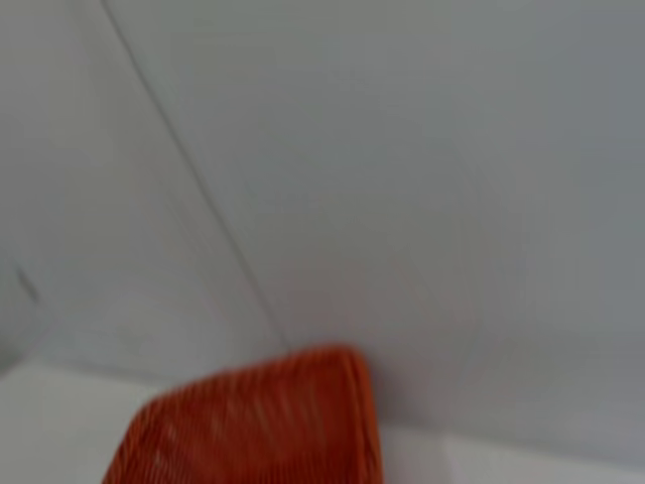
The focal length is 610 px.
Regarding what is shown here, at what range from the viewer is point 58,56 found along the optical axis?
0.46 m

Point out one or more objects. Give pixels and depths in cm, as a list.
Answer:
- basket (252,422): 52.6 cm

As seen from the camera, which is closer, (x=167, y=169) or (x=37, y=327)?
(x=167, y=169)

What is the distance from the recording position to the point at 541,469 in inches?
17.28

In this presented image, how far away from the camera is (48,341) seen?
2.688 ft

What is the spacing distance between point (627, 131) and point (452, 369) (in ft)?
0.73

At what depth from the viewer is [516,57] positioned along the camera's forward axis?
11.29 inches

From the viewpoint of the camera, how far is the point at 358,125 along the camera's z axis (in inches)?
14.08

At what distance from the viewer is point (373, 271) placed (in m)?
0.42

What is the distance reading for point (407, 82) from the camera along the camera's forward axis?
32.4 centimetres

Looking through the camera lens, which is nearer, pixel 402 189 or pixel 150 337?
pixel 402 189

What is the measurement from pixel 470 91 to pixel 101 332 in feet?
1.83

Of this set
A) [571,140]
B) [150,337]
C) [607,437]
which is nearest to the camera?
[571,140]

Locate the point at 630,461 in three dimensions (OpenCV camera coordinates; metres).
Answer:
(0.197, 0.143, 0.403)

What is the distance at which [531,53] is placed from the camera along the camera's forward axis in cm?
28.2

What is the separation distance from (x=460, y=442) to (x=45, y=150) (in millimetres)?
431

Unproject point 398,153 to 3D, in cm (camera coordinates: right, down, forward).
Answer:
(4.0, -5.2, 35.4)

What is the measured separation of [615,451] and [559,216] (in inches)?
7.29
